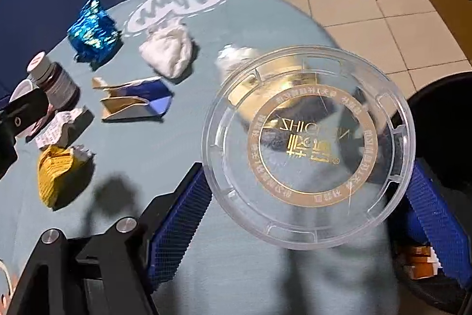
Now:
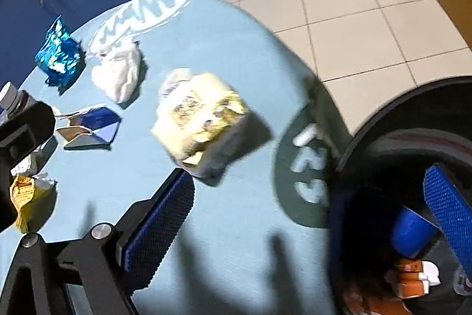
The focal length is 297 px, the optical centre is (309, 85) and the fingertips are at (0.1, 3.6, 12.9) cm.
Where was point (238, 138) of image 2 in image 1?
[310, 108]
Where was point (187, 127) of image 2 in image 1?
[265, 96]
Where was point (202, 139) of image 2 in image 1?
[282, 106]
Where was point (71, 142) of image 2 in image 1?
[115, 114]
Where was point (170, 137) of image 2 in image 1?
[246, 105]
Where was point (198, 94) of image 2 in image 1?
[274, 68]
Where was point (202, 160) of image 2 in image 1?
[275, 127]
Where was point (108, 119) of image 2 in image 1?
[157, 93]
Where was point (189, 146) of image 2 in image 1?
[268, 113]
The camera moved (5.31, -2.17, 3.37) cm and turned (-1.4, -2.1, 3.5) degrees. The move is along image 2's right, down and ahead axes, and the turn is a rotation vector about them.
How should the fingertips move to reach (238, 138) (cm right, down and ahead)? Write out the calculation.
Same point in image 1: (310, 108)
Lens distortion: small
With the camera's turn undone = (310, 108) rotated by (1.4, 2.1, -3.5) degrees = (322, 100)
Disparity in x = 322 - 238 = 84 px
Pixels from centre = 322 - 309 = 13 px
Depth = (focal length * move right - pixels from centre * move ahead) / disparity = (297 * 5.31 - 13 * 3.37) / 84 = (1577.07 - 43.81) / 84 = 1533.26 / 84 = 18.3 cm
Right of the camera ≈ -4.5 cm
Down from the camera ≈ 3.4 cm
Offset = (right, down, depth) - fingertips = (-4.5, 3.4, 18.3) - (0.1, 3.6, 12.9) = (-4.6, -0.2, 5.4) cm
Between the fingers? no
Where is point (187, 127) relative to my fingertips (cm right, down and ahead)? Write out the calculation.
Same point in image 1: (265, 96)
Lens distortion: too large to triangulate
Depth by eye ≈ 16.9 cm
Right of the camera ≈ -7.4 cm
Down from the camera ≈ 2.6 cm
Offset = (right, down, depth) - fingertips = (-7.4, 2.6, 16.9) - (0.1, 3.6, 12.9) = (-7.5, -1.0, 4.0) cm
Between the fingers? no
